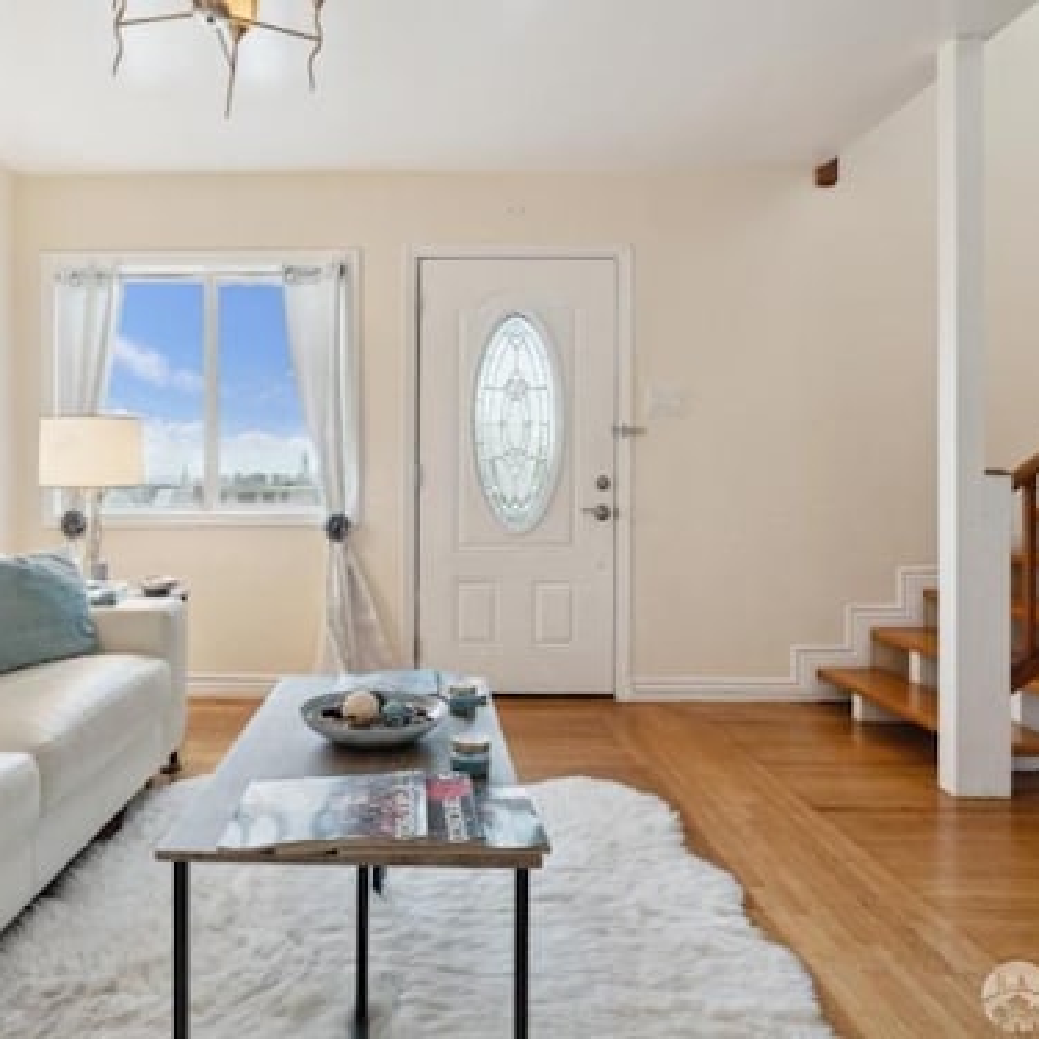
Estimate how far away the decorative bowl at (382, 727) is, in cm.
186.2
